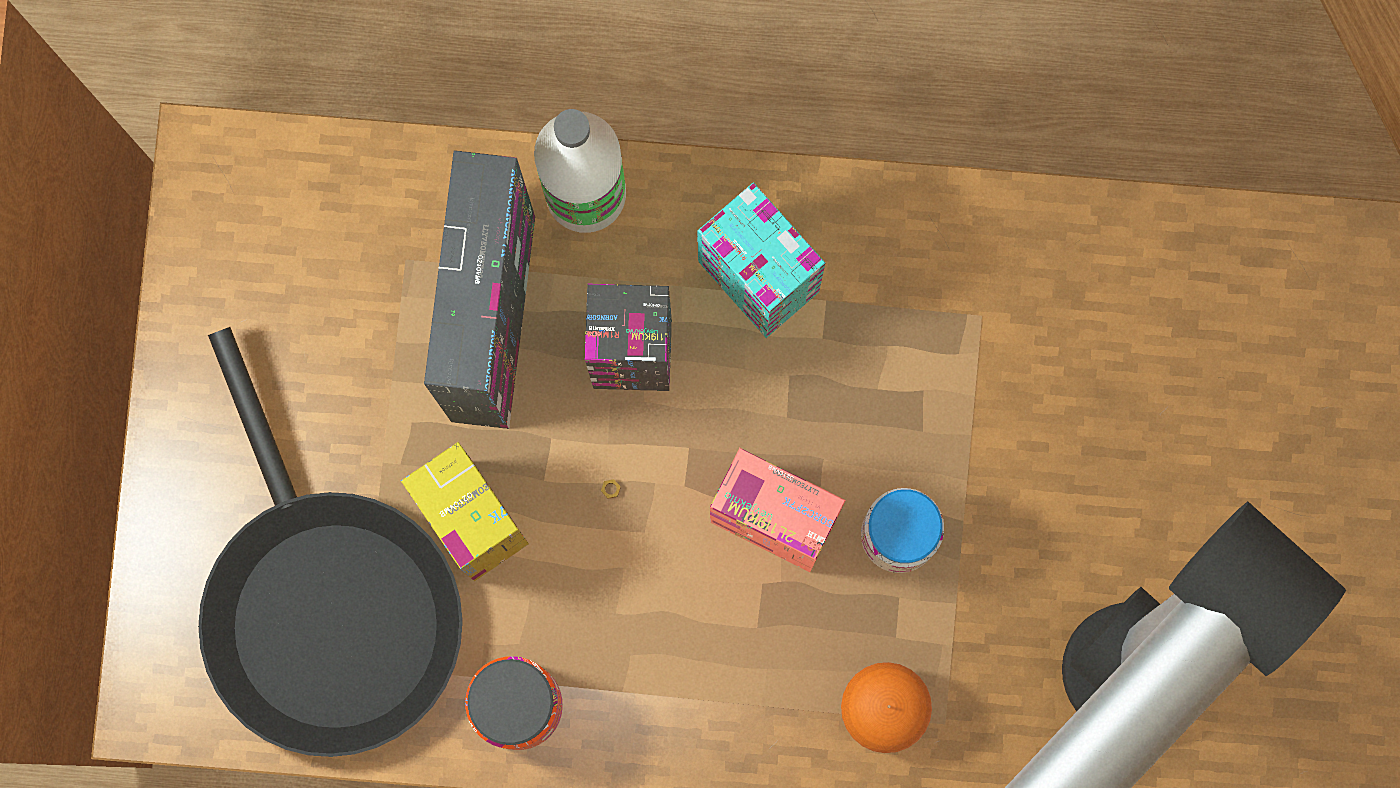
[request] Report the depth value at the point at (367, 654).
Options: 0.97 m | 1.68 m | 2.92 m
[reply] 2.92 m
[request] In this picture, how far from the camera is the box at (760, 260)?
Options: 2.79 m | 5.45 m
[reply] 2.79 m
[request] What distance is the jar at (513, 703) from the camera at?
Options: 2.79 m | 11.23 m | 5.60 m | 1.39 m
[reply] 2.79 m
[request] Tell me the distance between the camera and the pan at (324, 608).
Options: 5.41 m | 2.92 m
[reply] 2.92 m
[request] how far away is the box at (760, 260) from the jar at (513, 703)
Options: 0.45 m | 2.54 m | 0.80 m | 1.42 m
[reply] 0.45 m
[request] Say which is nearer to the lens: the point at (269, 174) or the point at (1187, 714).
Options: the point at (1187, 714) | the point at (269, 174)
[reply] the point at (1187, 714)
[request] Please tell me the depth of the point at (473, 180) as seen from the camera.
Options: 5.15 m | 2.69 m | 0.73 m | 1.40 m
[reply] 2.69 m
